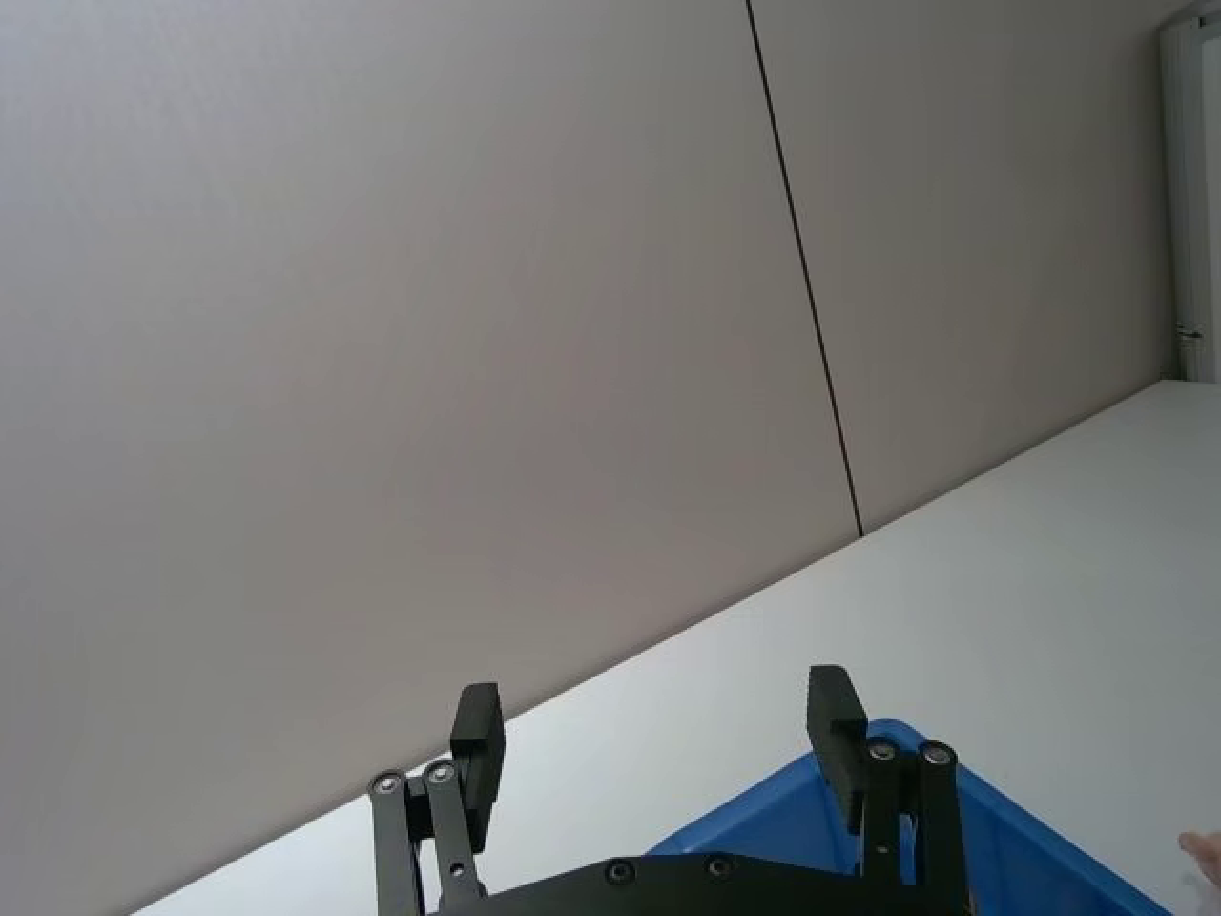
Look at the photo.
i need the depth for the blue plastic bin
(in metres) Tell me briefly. About 0.300 m.
